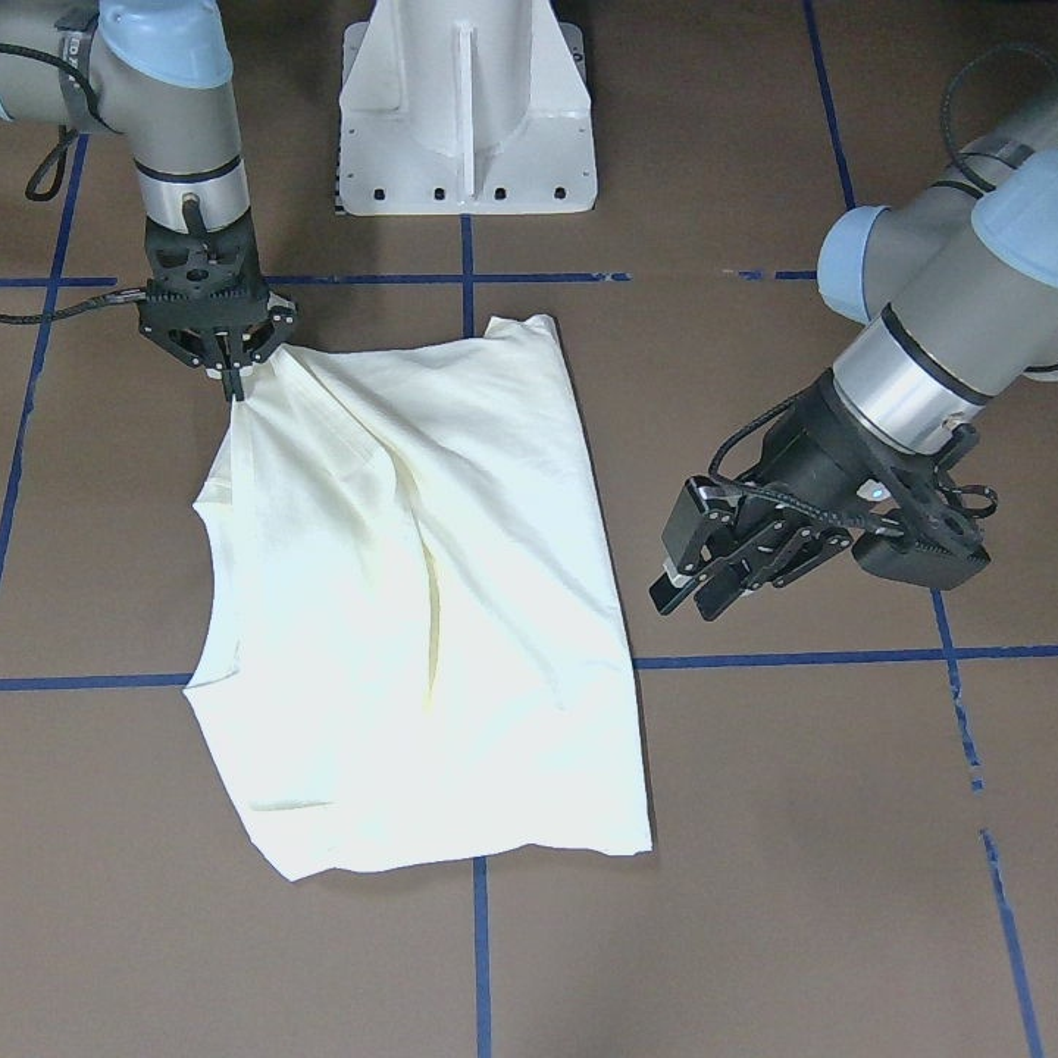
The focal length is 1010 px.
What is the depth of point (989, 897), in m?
0.78
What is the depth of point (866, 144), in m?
1.10
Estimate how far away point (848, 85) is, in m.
1.13
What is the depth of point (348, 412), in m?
0.89
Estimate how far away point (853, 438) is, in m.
0.54
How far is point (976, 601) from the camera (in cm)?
88.1
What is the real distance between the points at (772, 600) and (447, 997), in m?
0.41
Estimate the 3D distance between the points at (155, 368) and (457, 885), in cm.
53.8
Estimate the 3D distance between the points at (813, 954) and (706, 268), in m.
0.64
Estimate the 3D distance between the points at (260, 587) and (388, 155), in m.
0.48
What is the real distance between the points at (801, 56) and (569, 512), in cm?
64.6
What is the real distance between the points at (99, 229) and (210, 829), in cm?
60.7
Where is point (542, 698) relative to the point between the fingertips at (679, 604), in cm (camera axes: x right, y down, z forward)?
-9.1, 8.2, 12.4
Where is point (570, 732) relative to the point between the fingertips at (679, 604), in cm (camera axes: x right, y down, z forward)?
-6.9, 10.9, 12.4
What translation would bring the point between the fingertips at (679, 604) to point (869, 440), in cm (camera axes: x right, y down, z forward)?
8.2, -9.6, -13.6
